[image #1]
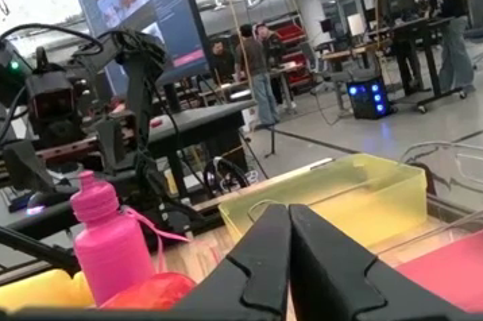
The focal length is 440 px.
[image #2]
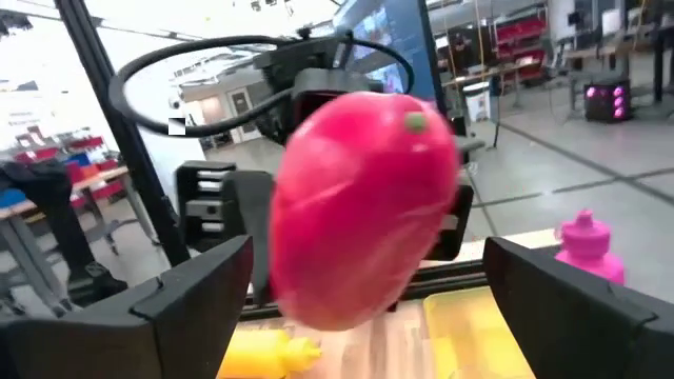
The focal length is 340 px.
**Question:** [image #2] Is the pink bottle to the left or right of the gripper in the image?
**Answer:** right

